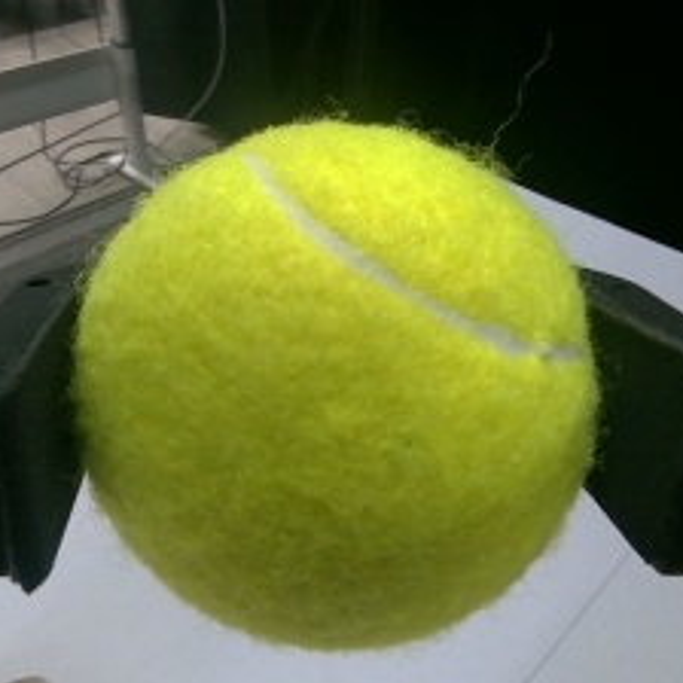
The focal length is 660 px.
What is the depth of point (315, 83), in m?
1.706
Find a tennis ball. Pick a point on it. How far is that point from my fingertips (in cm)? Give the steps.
Where the fingertips would meet: at (305, 337), depth ≈ 10.8 cm
Tennis ball: at (333, 385), depth ≈ 7.1 cm
Forward = object depth − fingertip depth = 7.1 − 10.8 = -3.7 cm
Right of the fingertips ≈ 0.1 cm
Down from the fingertips ≈ 0.7 cm
Straight-line distance = √(forward² + right² + down²) = √((-3.7)² + 0.1² + 0.7²) = 3.8 cm
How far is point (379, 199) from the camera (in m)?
0.074
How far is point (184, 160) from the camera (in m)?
2.172
